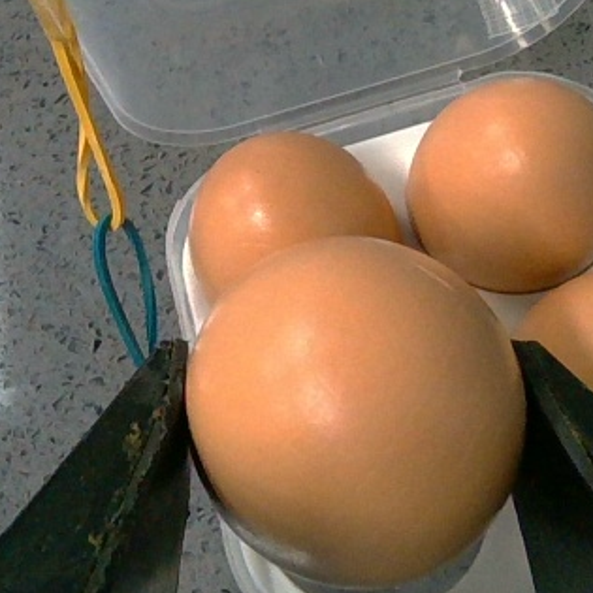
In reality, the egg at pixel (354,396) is 3.9 centimetres wide.
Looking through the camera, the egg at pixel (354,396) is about 8.0 centimetres away.
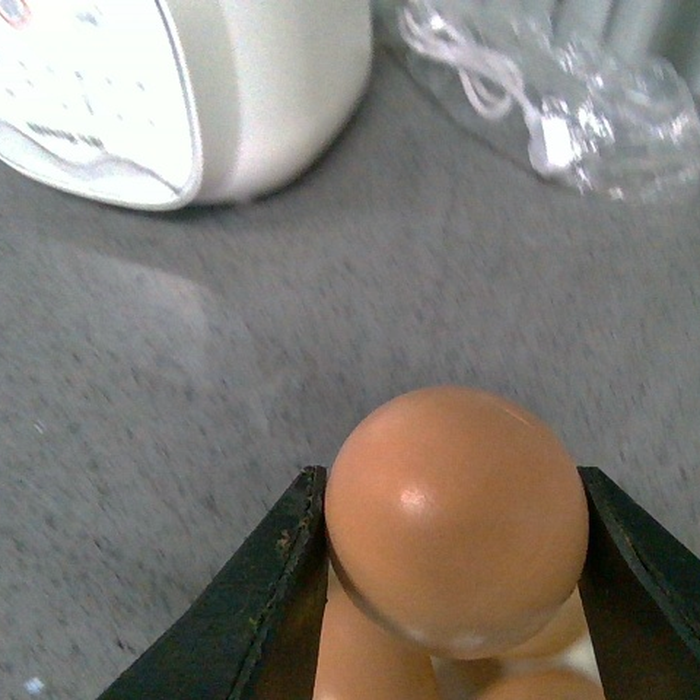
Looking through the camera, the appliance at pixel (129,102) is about 26.0 centimetres away.
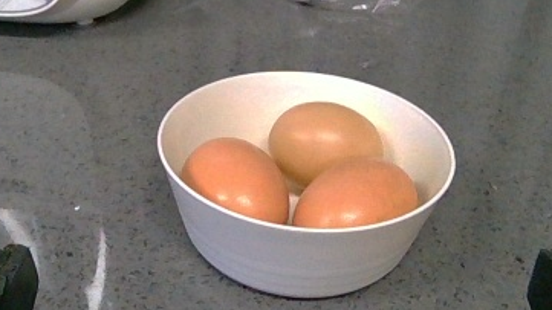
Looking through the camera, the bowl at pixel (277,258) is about 21.8 centimetres away.
